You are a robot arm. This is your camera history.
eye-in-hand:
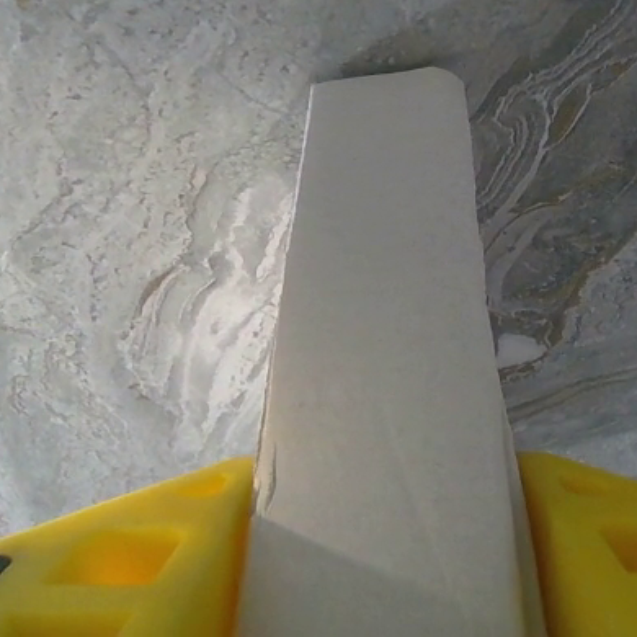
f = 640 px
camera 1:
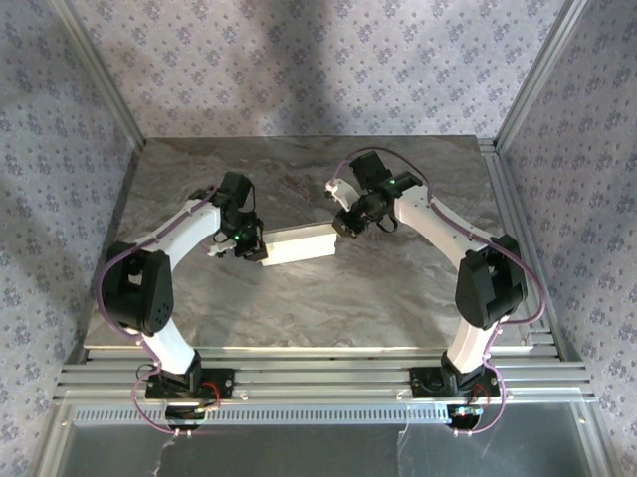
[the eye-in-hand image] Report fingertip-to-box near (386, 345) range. 0.022 meters
